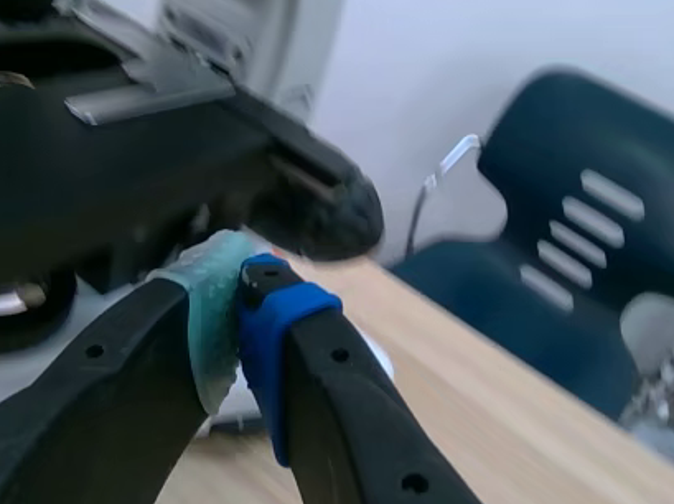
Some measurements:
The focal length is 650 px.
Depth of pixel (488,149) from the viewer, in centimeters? about 113.8 cm
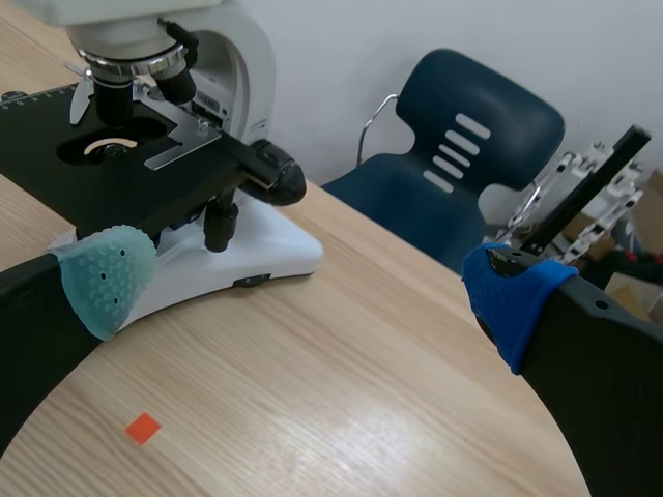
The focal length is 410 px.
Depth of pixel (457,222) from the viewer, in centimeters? about 121.5 cm
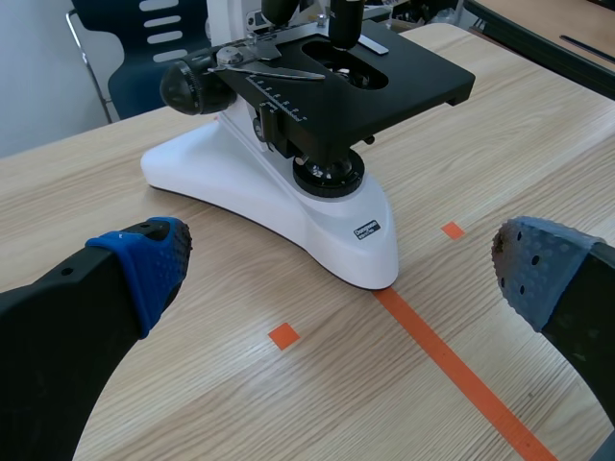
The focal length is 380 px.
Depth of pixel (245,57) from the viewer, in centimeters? about 28.0 cm
